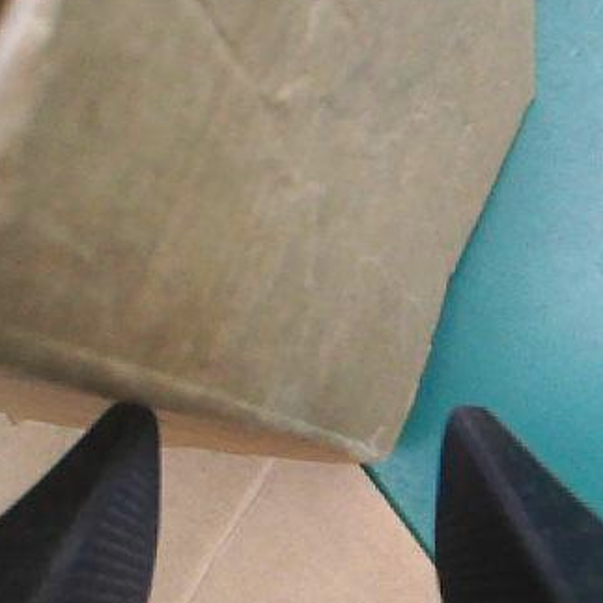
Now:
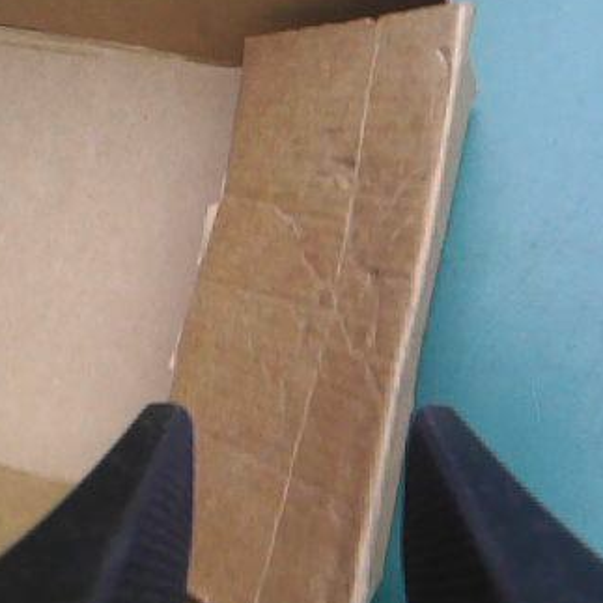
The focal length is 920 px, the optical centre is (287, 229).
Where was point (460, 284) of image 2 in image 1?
out of view
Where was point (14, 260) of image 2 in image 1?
out of view
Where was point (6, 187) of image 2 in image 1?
out of view
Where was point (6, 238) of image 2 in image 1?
out of view
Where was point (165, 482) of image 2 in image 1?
on the gripper
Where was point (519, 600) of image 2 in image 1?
on the gripper
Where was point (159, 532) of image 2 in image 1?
on the gripper
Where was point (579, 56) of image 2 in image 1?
out of view
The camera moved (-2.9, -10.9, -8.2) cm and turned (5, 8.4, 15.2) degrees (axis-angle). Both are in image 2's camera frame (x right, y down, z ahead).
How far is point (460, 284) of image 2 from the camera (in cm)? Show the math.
Match in image 1: out of view, so can't triangulate
Depth by eye ~ 33.9 cm
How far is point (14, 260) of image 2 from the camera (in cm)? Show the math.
Match in image 1: out of view, so can't triangulate
Depth by eye ~ 36.7 cm
